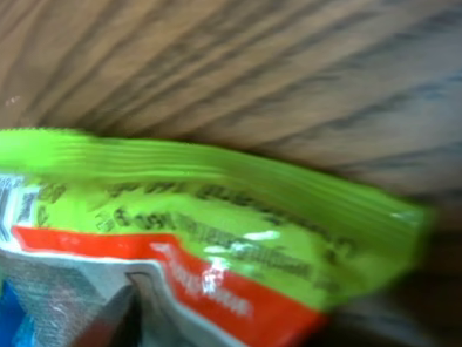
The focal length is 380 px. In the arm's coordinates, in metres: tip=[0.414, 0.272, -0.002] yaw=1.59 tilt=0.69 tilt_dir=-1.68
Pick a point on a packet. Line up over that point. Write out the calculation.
Packet: pixel (249, 240)
Spot straight below the gripper: (193, 306)
Offset right in the image ≈ 0.017 m
Offset up in the image ≈ 0.027 m
Image right, in the arm's axes = (cos(yaw), sin(yaw)) = (cos(1.59), sin(1.59)) = (-0.019, 1.000)
Image up, in the arm's axes = (-sin(yaw), cos(yaw)) = (-1.000, -0.019)
Move = offset right * image right + offset up * image up = 0.017 * (-0.019, 1.000) + 0.027 * (-1.000, -0.019) = (-0.027, 0.016) m
Target = tip + move = (0.414, 0.272) + (-0.027, 0.016) = (0.387, 0.288) m
Length of the move = sqrt((-0.027)^2 + 0.016^2) = 0.031 m
Already lined up (within 0.02 m)? 0.031 >= 0.02, so no
